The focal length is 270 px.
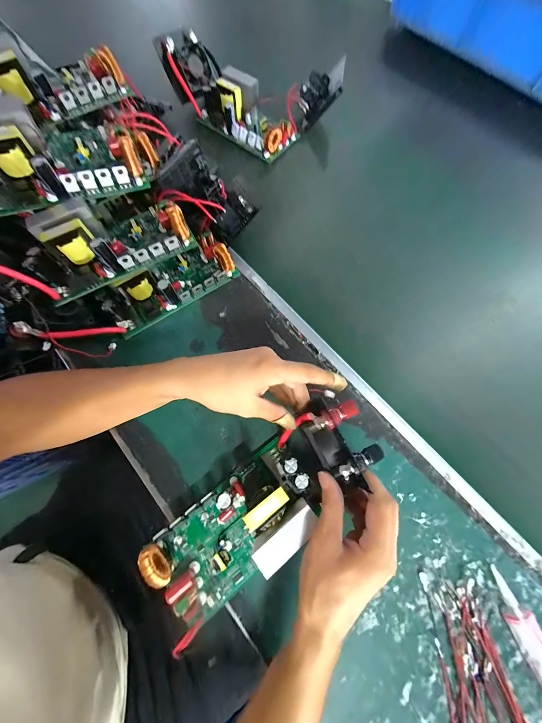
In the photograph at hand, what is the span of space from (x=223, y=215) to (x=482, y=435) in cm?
152.3

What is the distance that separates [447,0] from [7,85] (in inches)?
31.32

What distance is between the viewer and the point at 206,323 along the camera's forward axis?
1.306 ft

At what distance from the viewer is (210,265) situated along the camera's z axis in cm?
41.4

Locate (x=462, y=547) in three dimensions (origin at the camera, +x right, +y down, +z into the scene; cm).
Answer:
(21.1, 20.4, 30.0)

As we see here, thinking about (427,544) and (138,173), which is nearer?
(427,544)

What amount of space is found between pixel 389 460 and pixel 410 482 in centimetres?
3.4

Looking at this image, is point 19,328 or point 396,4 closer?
point 19,328

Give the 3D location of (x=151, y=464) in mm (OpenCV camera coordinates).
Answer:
(-146, 126, 334)

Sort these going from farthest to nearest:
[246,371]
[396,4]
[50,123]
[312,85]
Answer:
[396,4] > [312,85] > [50,123] > [246,371]

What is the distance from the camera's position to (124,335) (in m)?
0.384

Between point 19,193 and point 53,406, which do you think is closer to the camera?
point 53,406

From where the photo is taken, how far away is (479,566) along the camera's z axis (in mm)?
295

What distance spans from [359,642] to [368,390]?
0.260 metres

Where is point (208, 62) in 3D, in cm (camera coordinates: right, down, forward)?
(-11.5, -54.6, 50.1)

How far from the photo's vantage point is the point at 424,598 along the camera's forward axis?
285mm

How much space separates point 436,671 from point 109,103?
0.787 meters

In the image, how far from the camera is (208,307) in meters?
0.403

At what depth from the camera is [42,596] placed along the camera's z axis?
0.284m

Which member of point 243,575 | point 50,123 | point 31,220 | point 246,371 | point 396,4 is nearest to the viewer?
point 246,371

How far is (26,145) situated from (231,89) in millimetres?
355

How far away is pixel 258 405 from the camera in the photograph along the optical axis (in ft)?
0.903

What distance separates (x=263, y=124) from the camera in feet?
1.665
